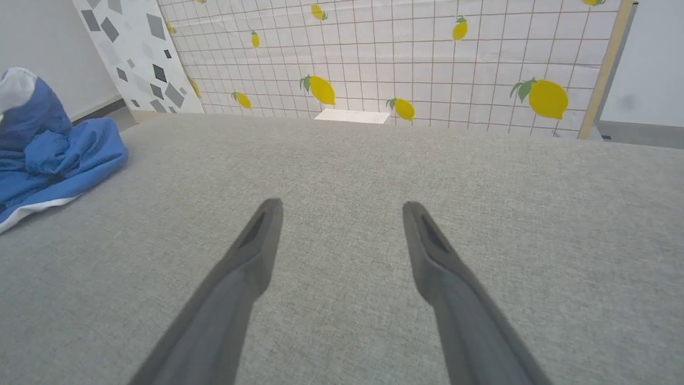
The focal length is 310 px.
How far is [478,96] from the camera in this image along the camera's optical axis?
28.88 inches

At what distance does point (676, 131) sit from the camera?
2.448 ft

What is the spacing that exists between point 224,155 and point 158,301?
17.6cm

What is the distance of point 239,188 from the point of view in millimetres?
269

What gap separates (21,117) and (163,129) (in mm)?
161

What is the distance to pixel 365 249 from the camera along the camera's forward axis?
195 mm

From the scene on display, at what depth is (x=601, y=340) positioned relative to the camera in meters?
0.138

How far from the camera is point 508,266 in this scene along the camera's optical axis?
174 millimetres

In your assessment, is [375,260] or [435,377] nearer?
[435,377]

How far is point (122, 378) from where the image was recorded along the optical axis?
15.4 centimetres

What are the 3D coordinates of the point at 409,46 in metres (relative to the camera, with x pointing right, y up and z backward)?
(0.165, 0.353, -0.728)

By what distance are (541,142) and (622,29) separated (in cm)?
50.1

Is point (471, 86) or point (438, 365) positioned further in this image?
point (471, 86)

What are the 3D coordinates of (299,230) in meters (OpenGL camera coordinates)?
(-0.030, -0.027, -0.216)

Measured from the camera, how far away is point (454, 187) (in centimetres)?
23.6

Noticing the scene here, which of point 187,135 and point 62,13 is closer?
point 187,135

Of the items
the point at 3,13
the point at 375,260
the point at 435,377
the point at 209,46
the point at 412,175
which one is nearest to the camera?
the point at 435,377

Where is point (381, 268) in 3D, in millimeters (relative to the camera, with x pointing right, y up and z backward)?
(23, -45, -182)

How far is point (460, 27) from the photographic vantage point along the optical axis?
0.659 metres

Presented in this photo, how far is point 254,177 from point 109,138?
0.197 metres

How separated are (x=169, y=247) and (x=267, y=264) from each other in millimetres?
170

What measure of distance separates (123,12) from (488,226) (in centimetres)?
139.1

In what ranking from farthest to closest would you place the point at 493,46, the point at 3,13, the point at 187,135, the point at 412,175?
the point at 3,13, the point at 493,46, the point at 187,135, the point at 412,175
